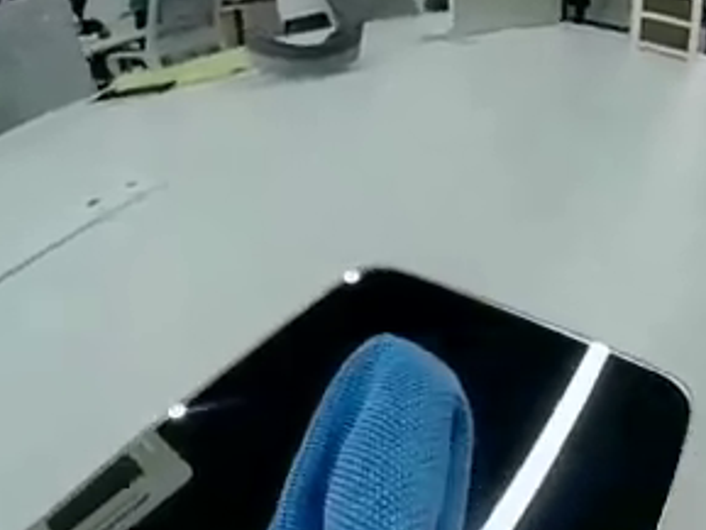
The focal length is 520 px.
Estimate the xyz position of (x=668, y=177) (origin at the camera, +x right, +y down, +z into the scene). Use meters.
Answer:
(0.250, -0.079, 0.355)

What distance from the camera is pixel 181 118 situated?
0.558 metres

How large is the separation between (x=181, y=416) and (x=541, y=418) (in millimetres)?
127

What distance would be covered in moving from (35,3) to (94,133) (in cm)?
55.2

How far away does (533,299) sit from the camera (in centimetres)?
22.7

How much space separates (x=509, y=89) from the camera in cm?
58.4

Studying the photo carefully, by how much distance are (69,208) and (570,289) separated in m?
0.361

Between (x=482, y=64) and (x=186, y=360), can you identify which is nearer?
(x=186, y=360)

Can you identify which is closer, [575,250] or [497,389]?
[497,389]

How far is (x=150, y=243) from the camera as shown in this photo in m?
0.300

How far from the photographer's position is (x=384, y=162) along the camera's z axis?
0.378m

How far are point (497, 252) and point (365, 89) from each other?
39.3 centimetres

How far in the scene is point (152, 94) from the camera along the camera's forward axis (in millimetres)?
728

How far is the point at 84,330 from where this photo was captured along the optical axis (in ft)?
0.754

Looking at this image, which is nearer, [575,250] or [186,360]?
[186,360]

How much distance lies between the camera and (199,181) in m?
0.375

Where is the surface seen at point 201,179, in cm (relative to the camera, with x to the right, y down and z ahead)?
(-11.4, -6.7, 37.8)

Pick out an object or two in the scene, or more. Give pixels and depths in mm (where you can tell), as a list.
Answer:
- blue knitted cleaning cloth (374, 492): 101 mm
- dark rectangular mirror (594, 479)
